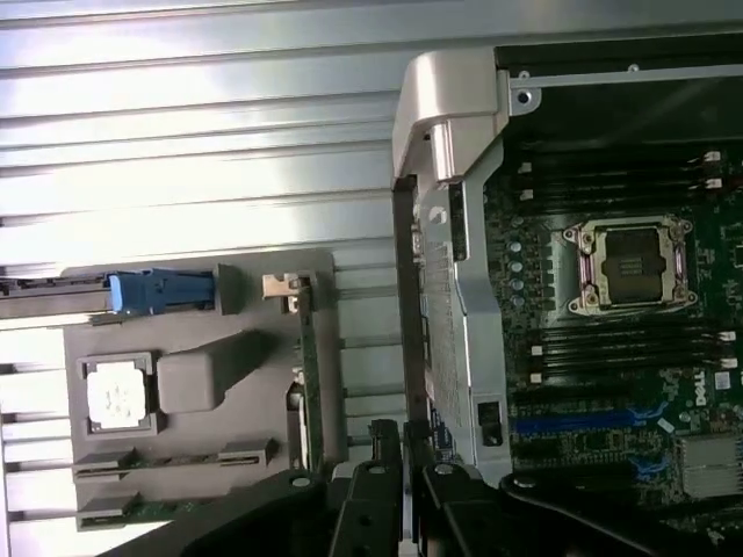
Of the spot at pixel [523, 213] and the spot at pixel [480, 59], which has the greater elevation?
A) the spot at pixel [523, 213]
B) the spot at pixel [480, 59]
B)
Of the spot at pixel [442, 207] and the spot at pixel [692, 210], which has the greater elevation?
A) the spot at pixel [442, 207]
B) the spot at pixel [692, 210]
A)
